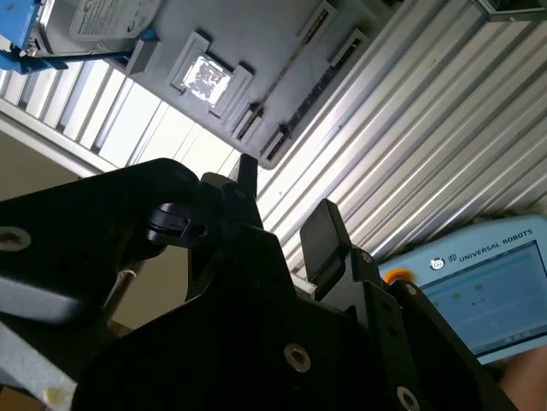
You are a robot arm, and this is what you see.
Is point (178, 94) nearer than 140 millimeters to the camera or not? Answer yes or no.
No

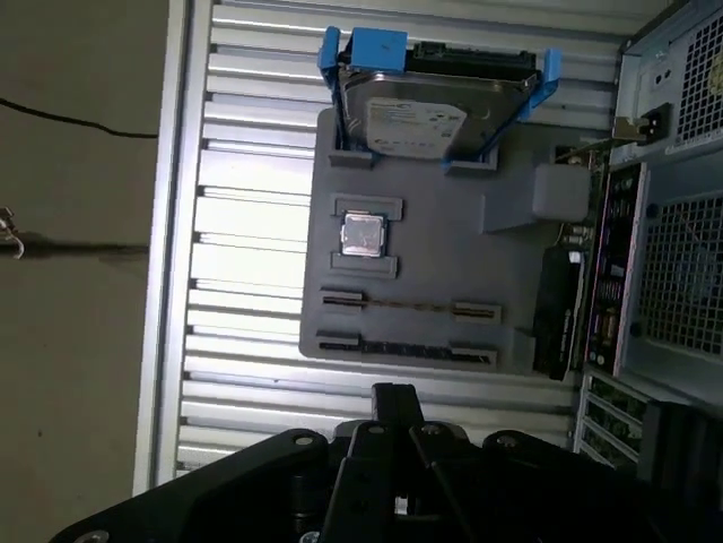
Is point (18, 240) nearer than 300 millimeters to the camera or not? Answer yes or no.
No

